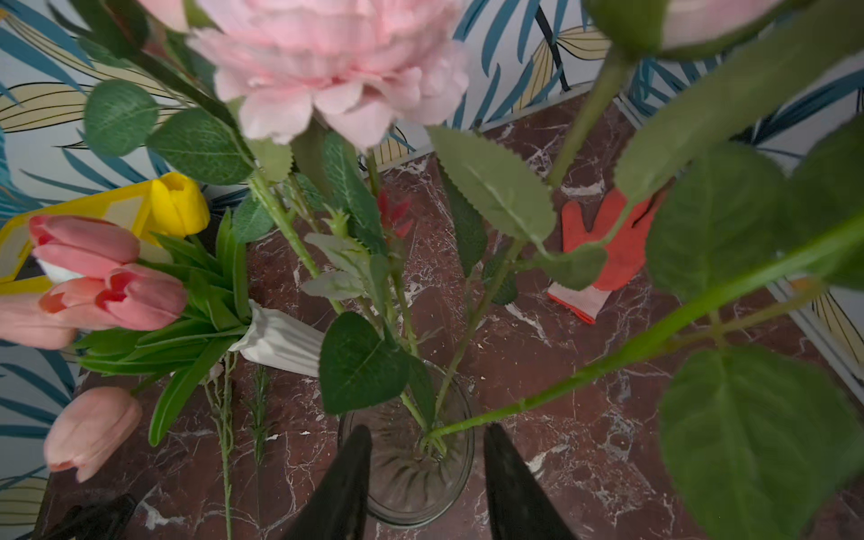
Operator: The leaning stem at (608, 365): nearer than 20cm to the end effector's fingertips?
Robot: Yes
